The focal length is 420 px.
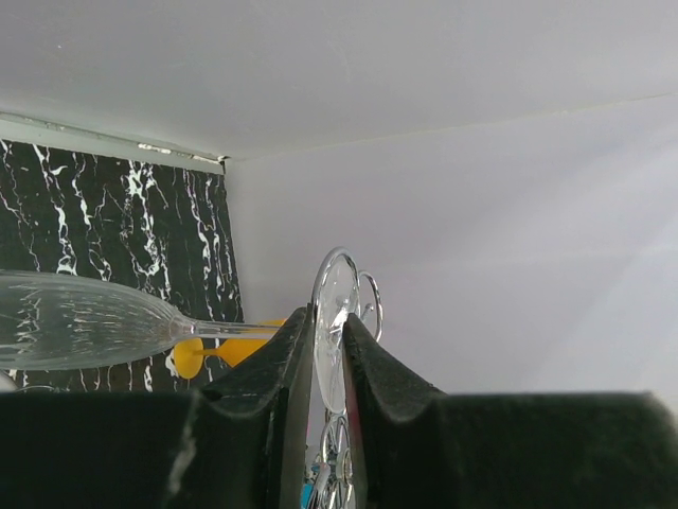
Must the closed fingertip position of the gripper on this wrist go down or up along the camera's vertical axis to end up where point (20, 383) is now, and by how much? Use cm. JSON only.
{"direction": "down", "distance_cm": 9.7}

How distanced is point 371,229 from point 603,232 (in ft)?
1.289

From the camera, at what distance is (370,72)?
18.55 inches

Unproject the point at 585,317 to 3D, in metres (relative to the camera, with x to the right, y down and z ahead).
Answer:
(0.432, 0.102, 0.700)

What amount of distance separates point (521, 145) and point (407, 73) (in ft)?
1.104

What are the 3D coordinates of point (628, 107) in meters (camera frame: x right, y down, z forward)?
(0.487, -0.245, 0.672)

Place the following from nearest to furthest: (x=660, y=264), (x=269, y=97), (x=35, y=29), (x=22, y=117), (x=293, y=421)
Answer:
(x=293, y=421) → (x=35, y=29) → (x=22, y=117) → (x=269, y=97) → (x=660, y=264)

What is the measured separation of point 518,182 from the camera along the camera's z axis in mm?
719

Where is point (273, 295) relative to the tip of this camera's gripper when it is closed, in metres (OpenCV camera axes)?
(-0.116, 0.058, 0.703)

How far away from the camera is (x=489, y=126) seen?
0.729 meters

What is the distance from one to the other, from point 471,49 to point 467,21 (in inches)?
2.54

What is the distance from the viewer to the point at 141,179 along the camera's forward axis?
56.9cm

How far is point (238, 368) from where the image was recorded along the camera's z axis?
0.088 m

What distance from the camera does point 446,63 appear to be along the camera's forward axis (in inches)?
18.07

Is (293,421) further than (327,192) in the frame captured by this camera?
No

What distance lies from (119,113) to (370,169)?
1.463 feet

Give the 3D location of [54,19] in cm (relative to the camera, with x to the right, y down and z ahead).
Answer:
(-18.7, -16.0, 27.7)

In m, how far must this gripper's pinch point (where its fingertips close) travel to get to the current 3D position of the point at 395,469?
0.102

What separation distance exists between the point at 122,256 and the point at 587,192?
2.370 feet

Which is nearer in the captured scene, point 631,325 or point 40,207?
point 40,207

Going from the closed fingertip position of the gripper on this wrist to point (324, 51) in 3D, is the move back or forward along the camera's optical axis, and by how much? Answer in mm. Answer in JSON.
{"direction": "forward", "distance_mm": 248}

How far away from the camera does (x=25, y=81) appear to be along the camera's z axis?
352 millimetres

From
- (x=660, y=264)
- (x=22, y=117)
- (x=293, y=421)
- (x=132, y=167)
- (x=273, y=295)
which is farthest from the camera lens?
(x=273, y=295)

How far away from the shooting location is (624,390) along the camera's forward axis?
0.692 m

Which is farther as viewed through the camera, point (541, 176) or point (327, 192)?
point (327, 192)

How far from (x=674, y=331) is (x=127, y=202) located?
0.855 metres

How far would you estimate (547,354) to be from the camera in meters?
0.720
